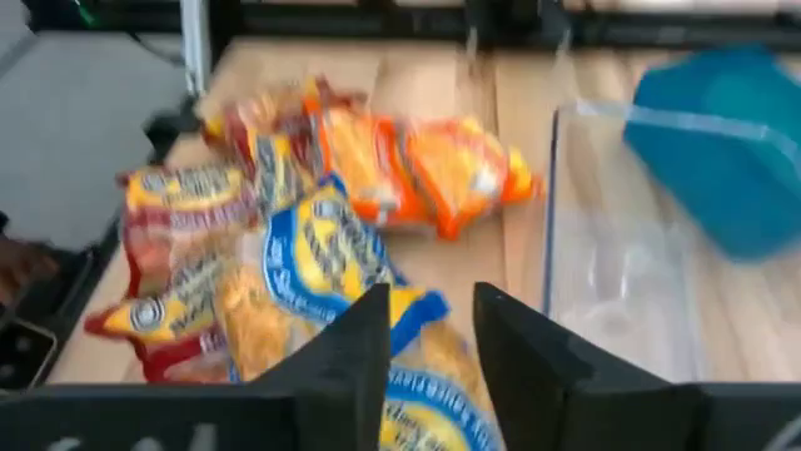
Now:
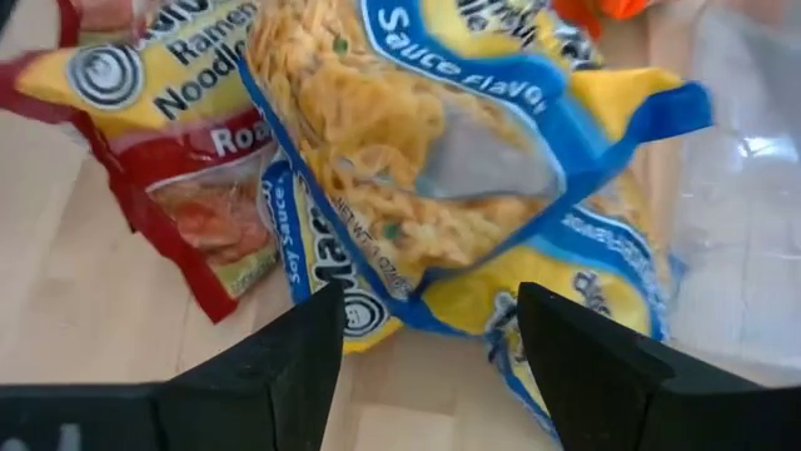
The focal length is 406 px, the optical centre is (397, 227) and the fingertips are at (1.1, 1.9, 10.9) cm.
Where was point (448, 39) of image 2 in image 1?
[308, 281]
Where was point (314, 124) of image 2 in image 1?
[235, 338]
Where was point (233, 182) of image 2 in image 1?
[211, 365]
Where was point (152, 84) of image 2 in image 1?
[168, 317]
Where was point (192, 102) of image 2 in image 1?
[187, 324]
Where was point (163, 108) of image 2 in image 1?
[173, 329]
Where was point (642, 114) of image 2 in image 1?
[412, 311]
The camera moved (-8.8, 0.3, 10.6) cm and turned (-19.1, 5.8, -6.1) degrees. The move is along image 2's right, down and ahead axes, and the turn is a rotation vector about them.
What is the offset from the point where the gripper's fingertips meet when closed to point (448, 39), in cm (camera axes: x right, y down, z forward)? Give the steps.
In image 1: (308, 281)
Lens distortion: small
Without the rotation = (308, 281) rotated by (19.1, -5.8, 6.1) degrees = (264, 131)
Shift in x = 264 - 448 = -184 px
Pixels from centre = 264 - 397 = -133 px
Depth = (focal length * move right - pixels from centre * move ahead) / shift = (406 * (-8.8) - (-133) * 10.6) / (-184) = (-3572.8 - (-1409.8)) / (-184) = -2163 / (-184) = 11.8 cm
Right of the camera = (x - centre x) * depth / focal length = (448 - 397) * 11.8 / 406 = 1.5 cm
Down from the camera = (y - centre y) * depth / focal length = (39 - 227) * 11.8 / 406 = -5.5 cm
Offset = (right, down, depth) - fingertips = (1.5, -5.5, 11.8) - (1.1, 1.9, 10.9) = (0.4, -7.4, 0.9) cm
Between the fingers? no
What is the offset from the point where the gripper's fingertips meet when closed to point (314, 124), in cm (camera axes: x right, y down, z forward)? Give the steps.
In image 1: (235, 338)
Lens distortion: small
Without the rotation = (235, 338) rotated by (19.1, -5.8, 6.1) degrees = (186, 182)
Shift in x = 186 - 314 = -128 px
Pixels from centre = 186 - 397 = -211 px
Depth = (focal length * move right - pixels from centre * move ahead) / shift = (406 * (-8.8) - (-211) * 10.6) / (-128) = (-3572.8 - (-2236.6)) / (-128) = -1336.2 / (-128) = 10.4 cm
Right of the camera = (x - centre x) * depth / focal length = (314 - 397) * 10.4 / 406 = -2.1 cm
Down from the camera = (y - centre y) * depth / focal length = (124 - 227) * 10.4 / 406 = -2.6 cm
Offset = (right, down, depth) - fingertips = (-2.1, -2.6, 10.4) - (1.1, 1.9, 10.9) = (-3.2, -4.5, -0.5) cm
Between the fingers? no
